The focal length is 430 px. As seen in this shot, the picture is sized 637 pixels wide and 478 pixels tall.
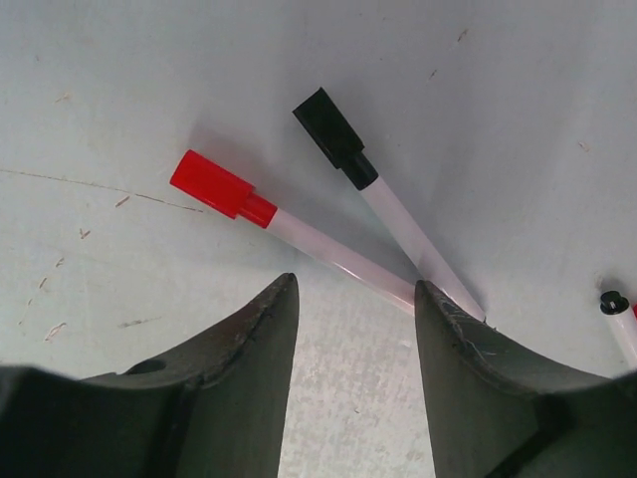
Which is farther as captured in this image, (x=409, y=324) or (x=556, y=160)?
(x=409, y=324)

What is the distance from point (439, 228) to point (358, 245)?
1.18 inches

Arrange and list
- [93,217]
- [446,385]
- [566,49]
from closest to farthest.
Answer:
[446,385], [566,49], [93,217]

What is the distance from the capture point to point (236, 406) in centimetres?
8.0

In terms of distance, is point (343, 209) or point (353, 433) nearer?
point (343, 209)

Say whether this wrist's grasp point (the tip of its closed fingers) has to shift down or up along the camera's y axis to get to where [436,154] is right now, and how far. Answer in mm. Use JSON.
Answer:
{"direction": "up", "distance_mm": 47}

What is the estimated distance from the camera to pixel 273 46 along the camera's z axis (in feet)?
0.456

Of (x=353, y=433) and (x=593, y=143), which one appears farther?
(x=353, y=433)

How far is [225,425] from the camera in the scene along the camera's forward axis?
2.87 inches

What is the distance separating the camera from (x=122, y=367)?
0.581ft

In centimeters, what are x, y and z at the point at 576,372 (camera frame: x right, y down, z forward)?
(4.5, 2.3, 7.0)

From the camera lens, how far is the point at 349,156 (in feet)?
0.448

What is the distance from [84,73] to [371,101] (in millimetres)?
94

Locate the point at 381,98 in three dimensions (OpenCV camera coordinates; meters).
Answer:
(0.021, -0.047, 0.141)

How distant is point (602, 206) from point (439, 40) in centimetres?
8.3

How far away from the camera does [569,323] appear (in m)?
0.159

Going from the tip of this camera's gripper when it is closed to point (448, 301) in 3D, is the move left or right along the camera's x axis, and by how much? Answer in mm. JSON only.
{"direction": "right", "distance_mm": 24}

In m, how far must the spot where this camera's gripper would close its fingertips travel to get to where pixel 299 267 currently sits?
0.023

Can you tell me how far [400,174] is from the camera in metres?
0.147

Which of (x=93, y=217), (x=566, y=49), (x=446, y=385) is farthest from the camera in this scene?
(x=93, y=217)

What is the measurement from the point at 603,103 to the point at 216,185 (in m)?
0.133

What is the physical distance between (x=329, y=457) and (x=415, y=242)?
0.104 m

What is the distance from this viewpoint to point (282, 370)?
0.401 ft

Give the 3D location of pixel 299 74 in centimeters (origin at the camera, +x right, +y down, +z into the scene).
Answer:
(-0.6, -5.4, 14.1)

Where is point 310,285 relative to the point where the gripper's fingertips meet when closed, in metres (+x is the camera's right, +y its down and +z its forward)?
(-0.015, -0.001, 0.013)

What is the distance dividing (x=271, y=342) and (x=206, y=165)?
0.067 metres

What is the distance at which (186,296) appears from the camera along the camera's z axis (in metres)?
0.166
